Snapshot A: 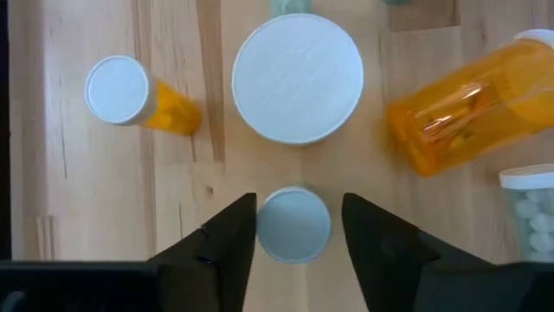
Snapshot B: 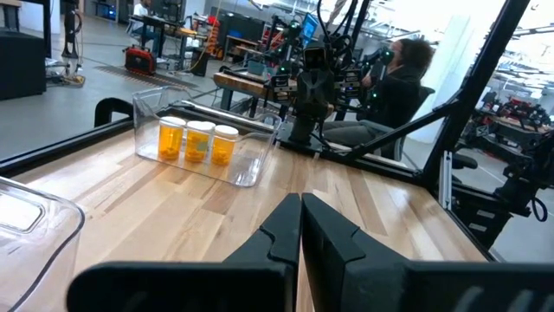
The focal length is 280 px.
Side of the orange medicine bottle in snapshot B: left.
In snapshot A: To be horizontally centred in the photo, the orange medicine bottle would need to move left.
